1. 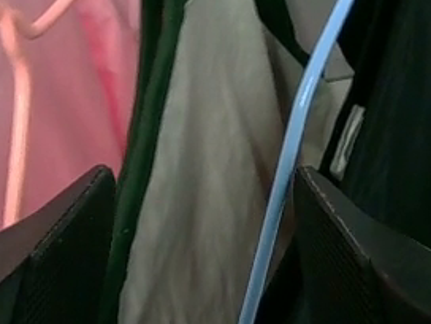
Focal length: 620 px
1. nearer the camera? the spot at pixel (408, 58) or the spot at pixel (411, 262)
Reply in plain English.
The spot at pixel (411, 262) is closest.
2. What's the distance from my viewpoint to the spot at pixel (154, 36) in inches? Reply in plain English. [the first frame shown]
10.1 inches or so.
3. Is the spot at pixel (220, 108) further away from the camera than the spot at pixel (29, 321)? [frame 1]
Yes.
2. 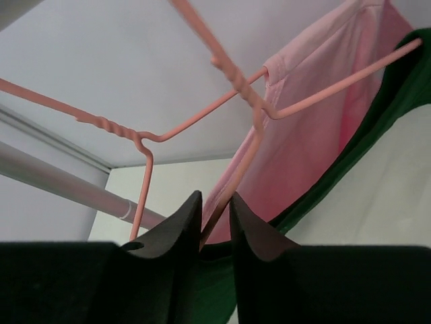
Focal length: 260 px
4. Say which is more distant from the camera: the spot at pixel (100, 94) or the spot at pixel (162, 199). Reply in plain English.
The spot at pixel (162, 199) is the farther one.
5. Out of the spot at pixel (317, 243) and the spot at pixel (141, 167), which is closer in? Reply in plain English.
Pretty sure it's the spot at pixel (317, 243).
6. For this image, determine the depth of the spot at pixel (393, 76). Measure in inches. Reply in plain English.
The spot at pixel (393, 76) sits about 6.9 inches away.
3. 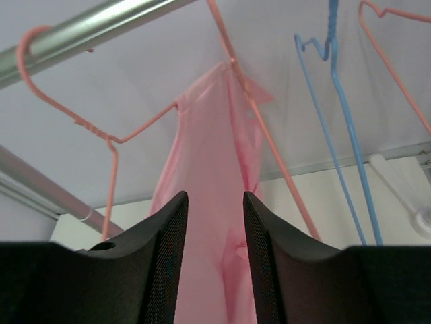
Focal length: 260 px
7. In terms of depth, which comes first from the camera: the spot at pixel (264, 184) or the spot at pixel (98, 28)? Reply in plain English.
The spot at pixel (98, 28) is in front.
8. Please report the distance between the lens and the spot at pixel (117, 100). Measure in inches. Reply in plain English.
It's 21.2 inches away.
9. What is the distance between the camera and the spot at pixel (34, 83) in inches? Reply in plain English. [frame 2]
The spot at pixel (34, 83) sits about 22.2 inches away.
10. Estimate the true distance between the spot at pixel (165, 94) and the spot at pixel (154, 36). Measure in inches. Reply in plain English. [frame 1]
About 1.0 inches apart.
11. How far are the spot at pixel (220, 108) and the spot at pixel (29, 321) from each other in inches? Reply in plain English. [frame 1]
I'd say 9.5 inches.
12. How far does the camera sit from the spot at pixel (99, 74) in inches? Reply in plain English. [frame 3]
Approximately 19.3 inches.
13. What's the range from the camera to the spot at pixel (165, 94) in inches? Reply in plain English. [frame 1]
The depth is 10.0 inches.
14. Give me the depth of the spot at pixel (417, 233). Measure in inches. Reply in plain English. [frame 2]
Roughly 18.1 inches from the viewpoint.
